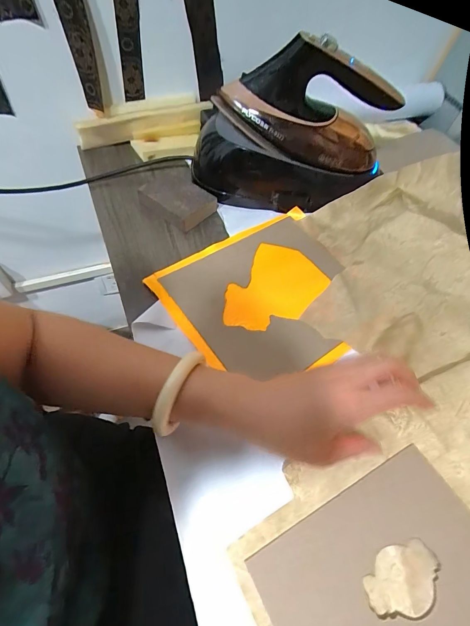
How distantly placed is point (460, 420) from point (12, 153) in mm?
714

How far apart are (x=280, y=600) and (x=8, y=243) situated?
0.746m

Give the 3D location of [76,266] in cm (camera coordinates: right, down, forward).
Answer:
(-37.1, -10.8, 77.6)

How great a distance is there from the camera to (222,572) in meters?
0.273

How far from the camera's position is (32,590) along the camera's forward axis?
179 mm

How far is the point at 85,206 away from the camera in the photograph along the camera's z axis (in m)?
0.632

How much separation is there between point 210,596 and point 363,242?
1.469 feet

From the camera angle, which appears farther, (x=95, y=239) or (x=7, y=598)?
(x=95, y=239)

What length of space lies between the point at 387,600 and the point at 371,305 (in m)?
0.306

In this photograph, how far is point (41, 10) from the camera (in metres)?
0.373

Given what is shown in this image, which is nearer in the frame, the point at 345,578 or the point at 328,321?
the point at 345,578

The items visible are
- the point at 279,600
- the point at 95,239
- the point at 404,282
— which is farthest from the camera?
the point at 95,239

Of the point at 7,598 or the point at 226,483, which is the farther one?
the point at 226,483

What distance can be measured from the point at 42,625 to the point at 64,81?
56.4 cm

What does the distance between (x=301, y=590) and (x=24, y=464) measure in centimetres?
23.8

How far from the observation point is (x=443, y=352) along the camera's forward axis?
39.5cm

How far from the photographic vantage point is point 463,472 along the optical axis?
1.079ft

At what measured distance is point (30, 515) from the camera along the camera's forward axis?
187mm

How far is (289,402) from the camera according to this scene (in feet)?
0.871

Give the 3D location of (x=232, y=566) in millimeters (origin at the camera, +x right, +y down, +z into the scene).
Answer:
(-2, 212, 276)

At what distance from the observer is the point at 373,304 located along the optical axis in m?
0.446

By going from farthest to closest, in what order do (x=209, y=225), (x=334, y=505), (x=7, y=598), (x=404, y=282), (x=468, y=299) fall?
(x=209, y=225) → (x=404, y=282) → (x=468, y=299) → (x=334, y=505) → (x=7, y=598)

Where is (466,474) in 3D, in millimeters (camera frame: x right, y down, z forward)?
(229, 160, 328)
